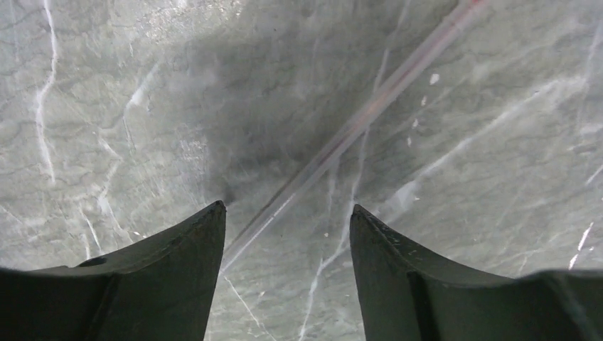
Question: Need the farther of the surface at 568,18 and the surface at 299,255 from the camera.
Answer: surface at 299,255

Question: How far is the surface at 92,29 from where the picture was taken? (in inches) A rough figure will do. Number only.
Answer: 4

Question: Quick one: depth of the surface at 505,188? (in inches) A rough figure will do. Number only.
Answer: 6

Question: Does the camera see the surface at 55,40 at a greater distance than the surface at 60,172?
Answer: no

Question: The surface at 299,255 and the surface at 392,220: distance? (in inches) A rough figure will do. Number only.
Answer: 2

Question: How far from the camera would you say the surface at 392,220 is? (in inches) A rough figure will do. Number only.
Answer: 7

